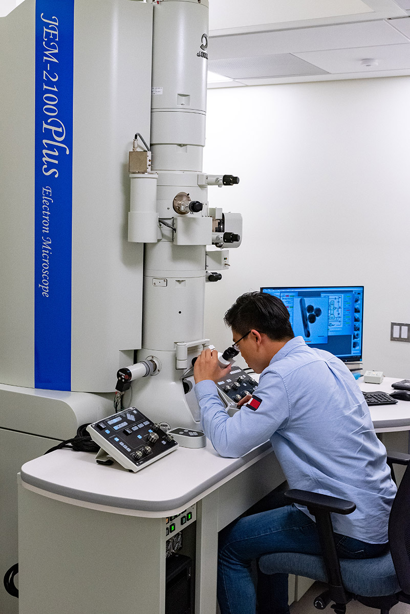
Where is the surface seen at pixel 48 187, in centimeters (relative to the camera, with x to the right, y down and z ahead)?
(-52, -40, 205)

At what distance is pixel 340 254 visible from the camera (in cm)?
400

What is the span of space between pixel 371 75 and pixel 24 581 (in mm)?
3286

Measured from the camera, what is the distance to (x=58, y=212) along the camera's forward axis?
80.7 inches

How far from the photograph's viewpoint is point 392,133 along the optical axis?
377cm

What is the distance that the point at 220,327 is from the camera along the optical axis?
4.47 m

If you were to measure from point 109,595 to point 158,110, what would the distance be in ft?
4.91

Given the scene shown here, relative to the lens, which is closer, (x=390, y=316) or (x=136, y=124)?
(x=136, y=124)

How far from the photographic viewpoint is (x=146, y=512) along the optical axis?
154cm

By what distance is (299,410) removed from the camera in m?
1.78

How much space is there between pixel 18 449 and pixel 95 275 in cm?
66

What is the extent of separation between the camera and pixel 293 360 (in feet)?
5.97

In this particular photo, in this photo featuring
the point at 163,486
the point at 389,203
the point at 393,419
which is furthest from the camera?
the point at 389,203

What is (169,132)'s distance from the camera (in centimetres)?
205

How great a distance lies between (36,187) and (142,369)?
27.8 inches

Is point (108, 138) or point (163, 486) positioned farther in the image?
point (108, 138)

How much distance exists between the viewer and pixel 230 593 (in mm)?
1950

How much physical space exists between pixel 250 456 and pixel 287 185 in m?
2.62

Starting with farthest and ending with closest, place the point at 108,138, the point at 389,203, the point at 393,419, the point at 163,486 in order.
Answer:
the point at 389,203 → the point at 393,419 → the point at 108,138 → the point at 163,486

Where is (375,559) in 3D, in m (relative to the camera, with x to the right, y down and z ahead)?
(0.48, 0.72, 1.75)

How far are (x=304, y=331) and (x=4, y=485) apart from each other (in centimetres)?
154

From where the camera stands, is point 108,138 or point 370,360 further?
point 370,360

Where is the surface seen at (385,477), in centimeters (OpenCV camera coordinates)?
(54, 51, 185)
